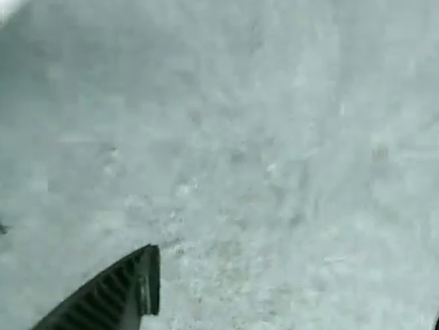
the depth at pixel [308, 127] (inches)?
9.7 in
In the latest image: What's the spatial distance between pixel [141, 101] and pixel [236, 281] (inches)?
4.5 in
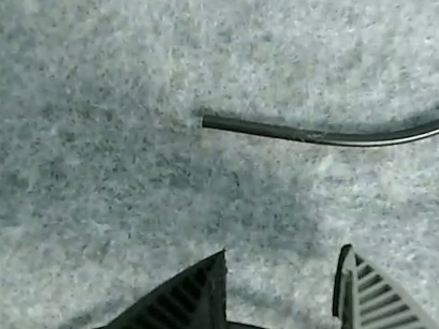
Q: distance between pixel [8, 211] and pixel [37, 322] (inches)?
1.3 in
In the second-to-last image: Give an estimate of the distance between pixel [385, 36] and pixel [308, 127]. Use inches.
2.6 in
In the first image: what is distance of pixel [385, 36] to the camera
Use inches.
9.8 in
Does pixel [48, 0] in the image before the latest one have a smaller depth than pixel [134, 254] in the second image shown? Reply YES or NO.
NO
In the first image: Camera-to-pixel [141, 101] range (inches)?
9.3 in
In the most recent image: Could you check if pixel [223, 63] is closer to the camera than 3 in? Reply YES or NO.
NO
